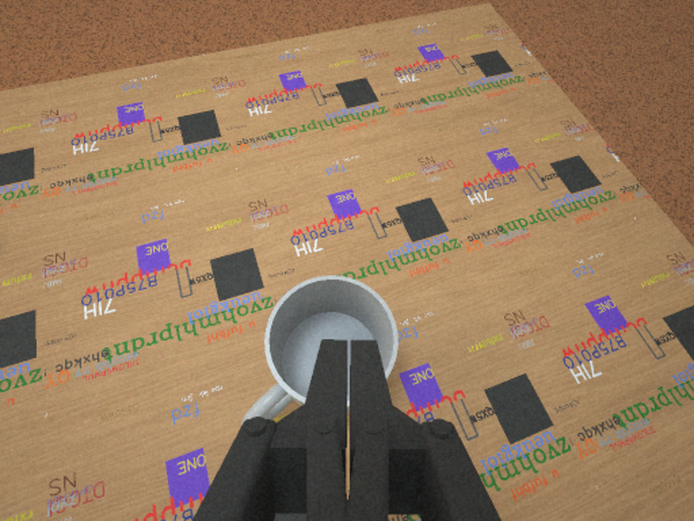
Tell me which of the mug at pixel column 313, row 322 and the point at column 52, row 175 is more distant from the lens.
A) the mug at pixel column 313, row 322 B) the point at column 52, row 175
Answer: B
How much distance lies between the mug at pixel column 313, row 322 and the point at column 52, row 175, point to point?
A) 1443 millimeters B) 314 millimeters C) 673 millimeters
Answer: B
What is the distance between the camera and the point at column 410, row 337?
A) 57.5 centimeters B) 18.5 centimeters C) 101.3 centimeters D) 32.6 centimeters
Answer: D
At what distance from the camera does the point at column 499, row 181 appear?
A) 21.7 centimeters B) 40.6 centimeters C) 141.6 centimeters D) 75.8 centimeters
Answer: B
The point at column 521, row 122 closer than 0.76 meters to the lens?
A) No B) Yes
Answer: B
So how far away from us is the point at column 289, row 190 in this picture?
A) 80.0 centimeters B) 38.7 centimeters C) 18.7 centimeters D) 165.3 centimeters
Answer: B
